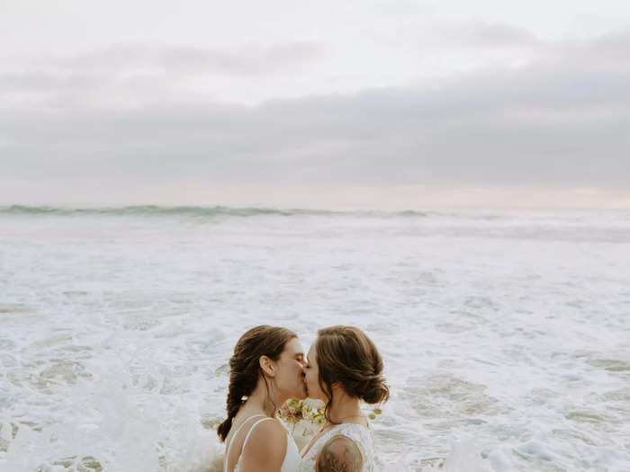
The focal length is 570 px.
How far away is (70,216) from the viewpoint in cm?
4044

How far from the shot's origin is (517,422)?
6.01 m

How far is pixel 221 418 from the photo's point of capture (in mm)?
6035

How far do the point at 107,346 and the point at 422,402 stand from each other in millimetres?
4649

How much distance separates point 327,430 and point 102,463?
2.87 m

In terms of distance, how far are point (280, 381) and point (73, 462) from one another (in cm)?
288

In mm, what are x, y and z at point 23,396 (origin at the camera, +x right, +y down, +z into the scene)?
(-3226, 1775, 6363)

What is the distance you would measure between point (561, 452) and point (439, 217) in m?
43.3

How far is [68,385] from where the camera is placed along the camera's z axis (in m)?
6.78

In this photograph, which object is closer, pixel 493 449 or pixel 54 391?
pixel 493 449

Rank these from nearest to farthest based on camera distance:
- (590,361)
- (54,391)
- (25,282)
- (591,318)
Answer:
(54,391)
(590,361)
(591,318)
(25,282)

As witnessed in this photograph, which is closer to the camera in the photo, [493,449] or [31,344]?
[493,449]

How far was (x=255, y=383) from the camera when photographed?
3.25 m

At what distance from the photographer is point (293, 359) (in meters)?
3.22

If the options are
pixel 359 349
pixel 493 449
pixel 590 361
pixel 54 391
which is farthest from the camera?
pixel 590 361

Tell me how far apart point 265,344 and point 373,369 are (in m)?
0.62

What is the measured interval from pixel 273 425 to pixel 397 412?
3.60 m

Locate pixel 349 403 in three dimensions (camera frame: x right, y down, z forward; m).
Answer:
(0.19, 0.91, 3.12)

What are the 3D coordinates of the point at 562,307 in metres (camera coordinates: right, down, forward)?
(5.02, 1.44, 11.62)

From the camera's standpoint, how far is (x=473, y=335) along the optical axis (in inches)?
375

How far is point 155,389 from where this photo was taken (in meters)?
6.88

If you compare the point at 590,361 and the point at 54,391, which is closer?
the point at 54,391

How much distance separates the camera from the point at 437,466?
507 cm
